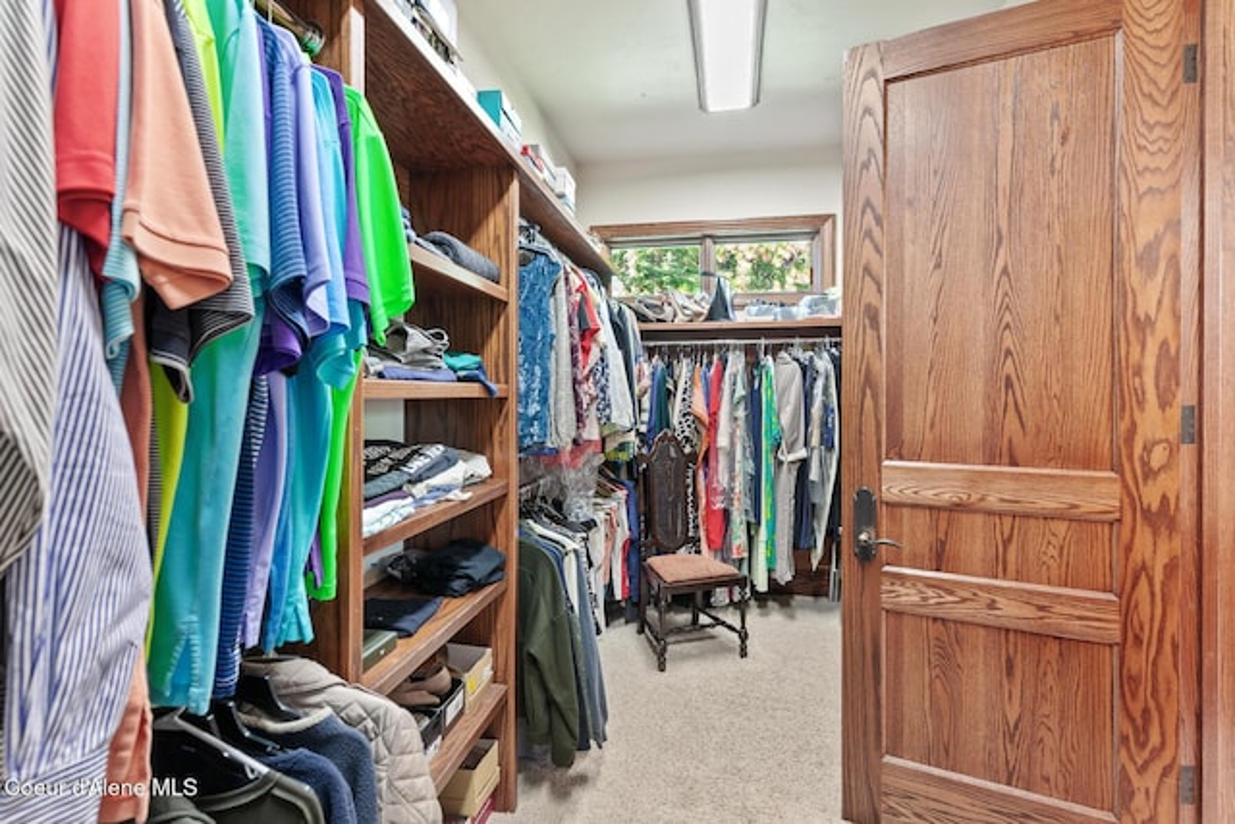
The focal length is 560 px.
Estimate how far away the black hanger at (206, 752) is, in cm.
77.2
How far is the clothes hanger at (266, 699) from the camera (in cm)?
88.8
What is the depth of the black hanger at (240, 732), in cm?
82.6
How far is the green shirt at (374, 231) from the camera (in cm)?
86.3
